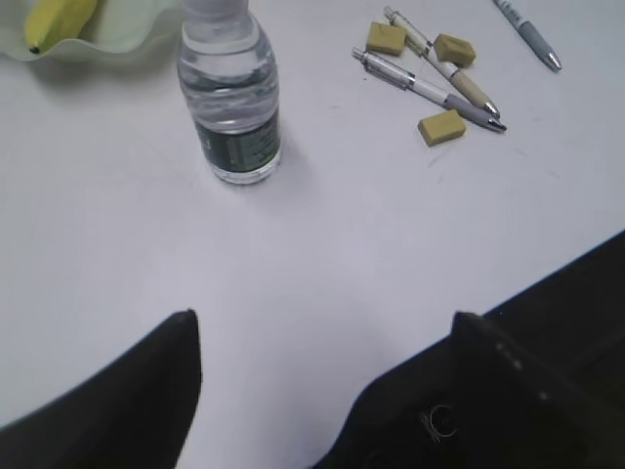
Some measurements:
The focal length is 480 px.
Operator: Shift the hand to face the grey pen @ (376,65): how much over and up or down (inches)? Use a full sentence.
Robot: To center the grey pen @ (376,65) on the tool axis, the gripper moves 2.0 inches to the right and 1.9 inches up.
Operator: What's the approach distance from the fingertips to the tan eraser @ (441,127) (inches)? Use a full sentence.
Robot: Along the tool axis, the tan eraser @ (441,127) sits beyond the tool tip by 11.4 inches.
Operator: The gripper must shift which way to line up with the bottle, left or right? Use a full sentence.
Robot: For alignment with the bottle, the direction of travel is left.
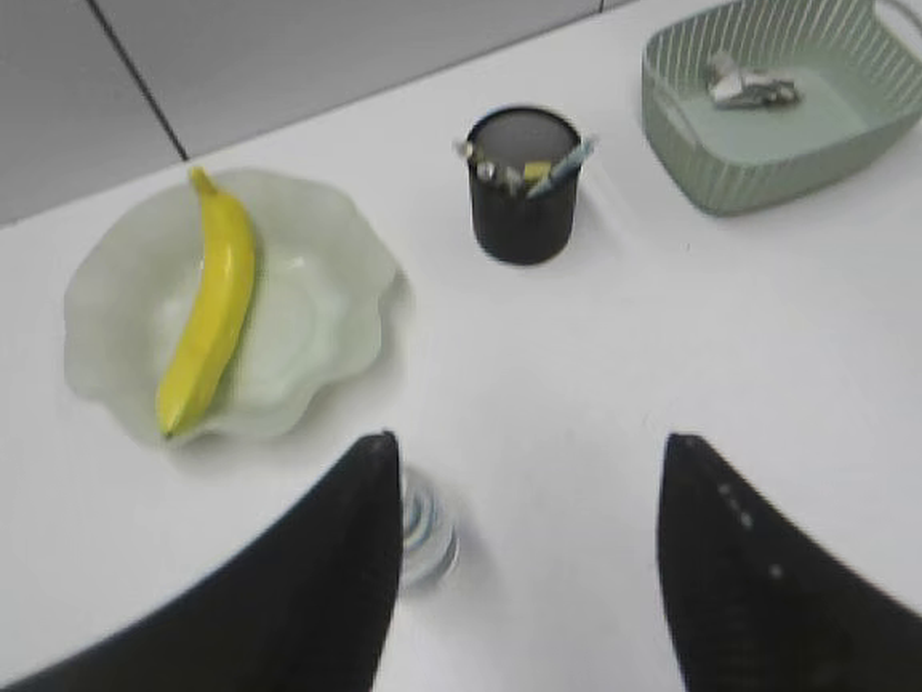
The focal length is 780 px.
Operator: What's the approach distance from the fingertips to the grey pen @ (585,148) (inches)? Use a full sentence.
Robot: Along the tool axis, the grey pen @ (585,148) sits beyond the tool tip by 15.8 inches.
Operator: The gripper must shift which way to line up with the grey pen @ (585,148), left or right? Use a full sentence.
Robot: For alignment with the grey pen @ (585,148), the direction of travel is right.
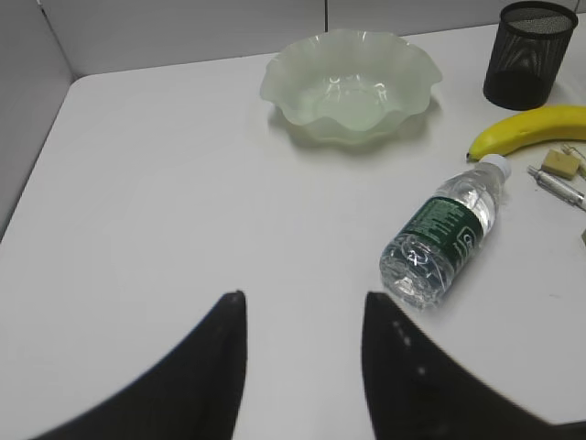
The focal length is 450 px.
Operator: What's the approach distance from the fingertips to the grey pen @ (546,181) (inches)? Use a full sentence.
Robot: Along the tool axis, the grey pen @ (546,181) sits beyond the tool tip by 13.7 inches.
Operator: The gripper must shift which way to line up with the grey pen @ (546,181), left or right? Use a full sentence.
Robot: For alignment with the grey pen @ (546,181), the direction of travel is right.
